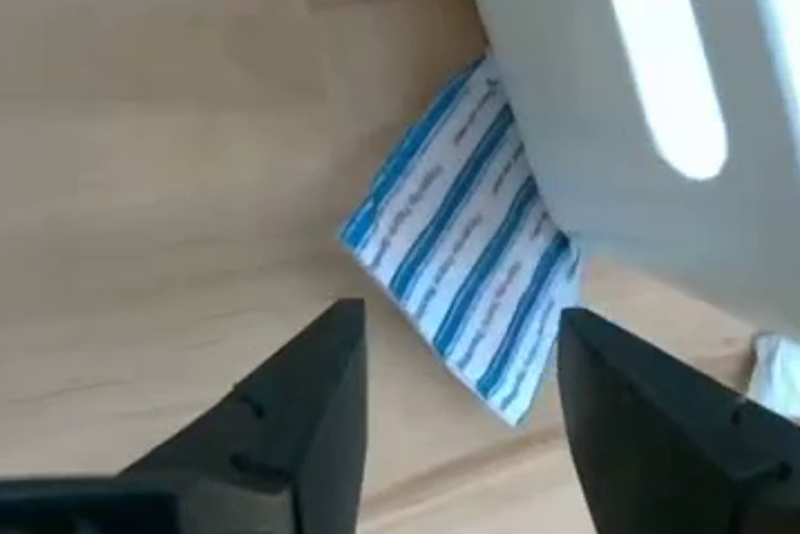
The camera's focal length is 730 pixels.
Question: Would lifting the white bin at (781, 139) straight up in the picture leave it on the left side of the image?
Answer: no

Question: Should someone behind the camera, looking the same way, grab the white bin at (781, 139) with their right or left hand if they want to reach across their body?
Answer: left

